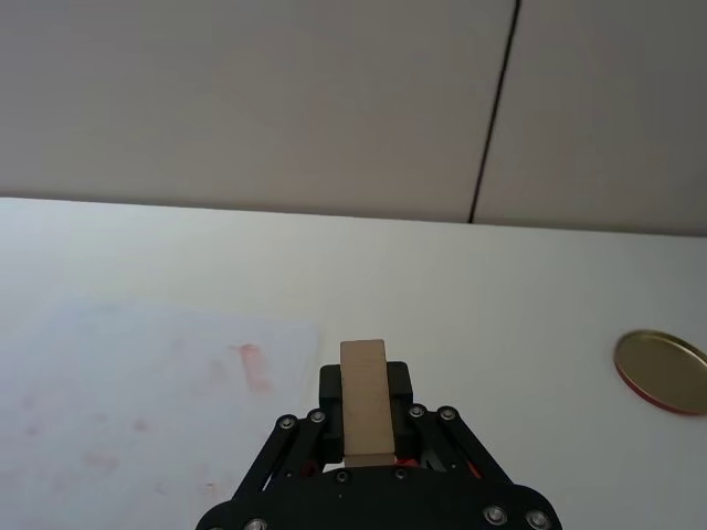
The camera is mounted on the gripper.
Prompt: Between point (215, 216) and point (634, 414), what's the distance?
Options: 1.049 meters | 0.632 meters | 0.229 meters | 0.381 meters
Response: 0.381 meters

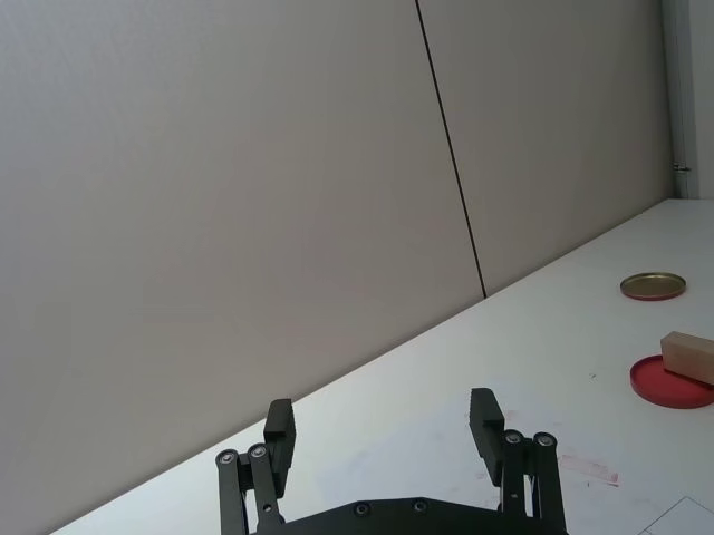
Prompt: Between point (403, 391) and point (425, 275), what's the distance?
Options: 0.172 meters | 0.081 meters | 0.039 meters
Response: 0.172 meters

